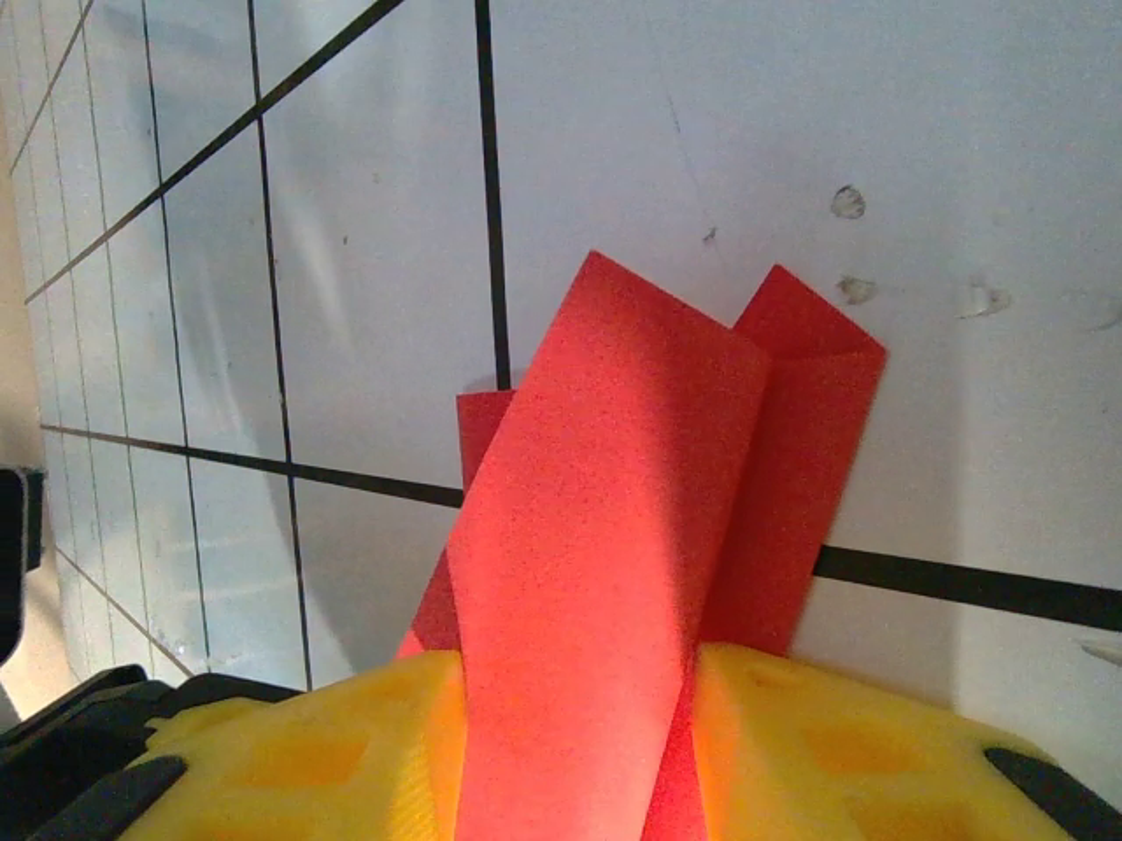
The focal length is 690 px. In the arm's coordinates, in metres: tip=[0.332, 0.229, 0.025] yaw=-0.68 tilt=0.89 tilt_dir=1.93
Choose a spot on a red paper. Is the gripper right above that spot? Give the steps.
Red paper: pixel (586, 542)
Going straight down, the gripper lands at: (575, 683)
Gap right in the image ≈ 0.003 m
Gap up in the image ≈ 0.020 m
Image right, in the arm's axes = (cos(yaw), sin(yaw)) = (cos(-0.68), sin(-0.68)) = (0.778, -0.629)
Image up, in the arm's axes = (-sin(yaw), cos(yaw)) = (0.629, 0.778)
Move = gap right × image right + gap up × image up = 0.003 × (0.778, -0.629) + 0.020 × (0.629, 0.778) = (0.015, 0.014) m
Target = tip + move = (0.332, 0.229) + (0.015, 0.014) = (0.347, 0.243) m
Distance to move = √(0.015² + 0.014²) = 0.021 m
Lined up (within 0.02 m)? 0.021 ≥ 0.02, so no
